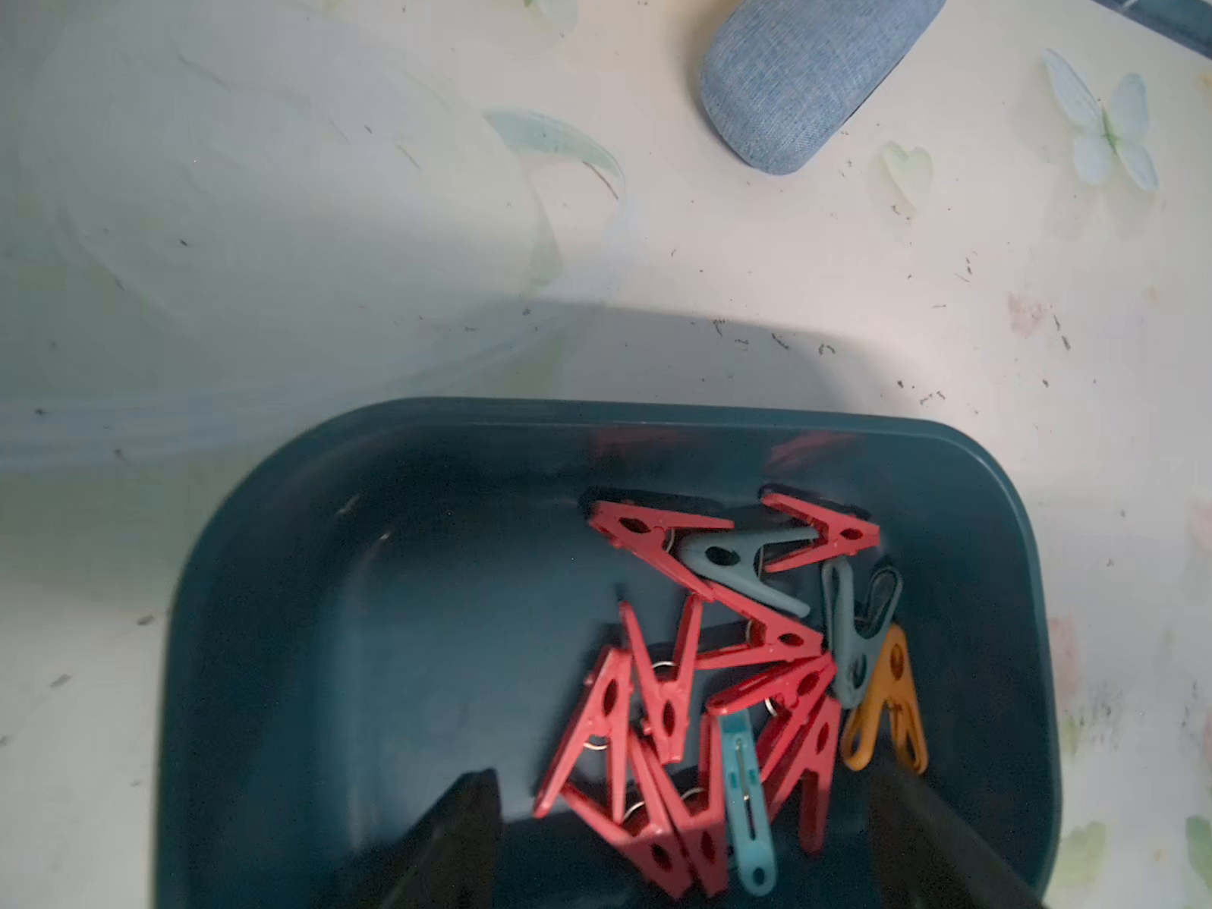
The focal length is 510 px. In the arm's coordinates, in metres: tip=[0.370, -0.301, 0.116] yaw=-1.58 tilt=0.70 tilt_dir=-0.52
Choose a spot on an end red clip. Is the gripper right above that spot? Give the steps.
End red clip: at (634, 528)
Where the gripper would land: (579, 667)
Gap right in the picture ≈ 0.019 m
Gap up in the picture ≈ 0.047 m
Picture right, in the arm's axes = (cos(yaw), sin(yaw)) = (cos(-1.58), sin(-1.58)) = (-0.009, -1.000)
Picture up, in the arm's axes = (-sin(yaw), cos(yaw)) = (1.000, -0.009)
Move = gap right * picture right + gap up * picture up = 0.019 * (-0.009, -1.000) + 0.047 * (1.000, -0.009) = (0.047, -0.019) m
New position = tip + move = (0.370, -0.301) + (0.047, -0.019) = (0.417, -0.320) m
Distance to move = sqrt(0.047^2 + (-0.019)^2) = 0.051 m
Lined up (within 0.02 m)? 0.051 >= 0.02, so no
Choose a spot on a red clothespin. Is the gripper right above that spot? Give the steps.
Red clothespin: at (847, 535)
Where the gripper would land: (579, 667)
Gap right in the picture ≈ 0.115 m
Gap up in the picture ≈ 0.045 m
Picture right, in the arm's axes = (cos(yaw), sin(yaw)) = (cos(-1.58), sin(-1.58)) = (-0.009, -1.000)
Picture up, in the arm's axes = (-sin(yaw), cos(yaw)) = (1.000, -0.009)
Move = gap right * picture right + gap up * picture up = 0.115 * (-0.009, -1.000) + 0.045 * (1.000, -0.009) = (0.044, -0.115) m
New position = tip + move = (0.370, -0.301) + (0.044, -0.115) = (0.414, -0.416) m
Distance to move = sqrt(0.044^2 + (-0.115)^2) = 0.123 m
Lined up (within 0.02 m)? 0.123 >= 0.02, so no
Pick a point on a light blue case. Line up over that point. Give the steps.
Light blue case: at (797, 61)
Where the gripper would land: (579, 667)
Gap right in the picture ≈ 0.073 m
Gap up in the picture ≈ 0.221 m
Picture right, in the arm's axes = (cos(yaw), sin(yaw)) = (cos(-1.58), sin(-1.58)) = (-0.009, -1.000)
Picture up, in the arm's axes = (-sin(yaw), cos(yaw)) = (1.000, -0.009)
Move = gap right * picture right + gap up * picture up = 0.073 * (-0.009, -1.000) + 0.221 * (1.000, -0.009) = (0.220, -0.075) m
New position = tip + move = (0.370, -0.301) + (0.220, -0.075) = (0.590, -0.376) m
Distance to move = sqrt(0.220^2 + (-0.075)^2) = 0.232 m
Already lined up (within 0.02 m)? 0.232 >= 0.02, so no
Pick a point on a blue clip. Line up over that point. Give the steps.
Blue clip: at (746, 813)
Where the gripper would land: (579, 667)
Gap right in the picture ≈ 0.058 m
Gap up in the picture ≈ -0.049 m
Picture right, in the arm's axes = (cos(yaw), sin(yaw)) = (cos(-1.58), sin(-1.58)) = (-0.009, -1.000)
Picture up, in the arm's axes = (-sin(yaw), cos(yaw)) = (1.000, -0.009)
Move = gap right * picture right + gap up * picture up = 0.058 * (-0.009, -1.000) + (-0.049) * (1.000, -0.009) = (-0.050, -0.058) m
New position = tip + move = (0.370, -0.301) + (-0.050, -0.058) = (0.320, -0.359) m
Distance to move = sqrt((-0.050)^2 + (-0.058)^2) = 0.077 m
Already lined up (within 0.02 m)? 0.077 >= 0.02, so no
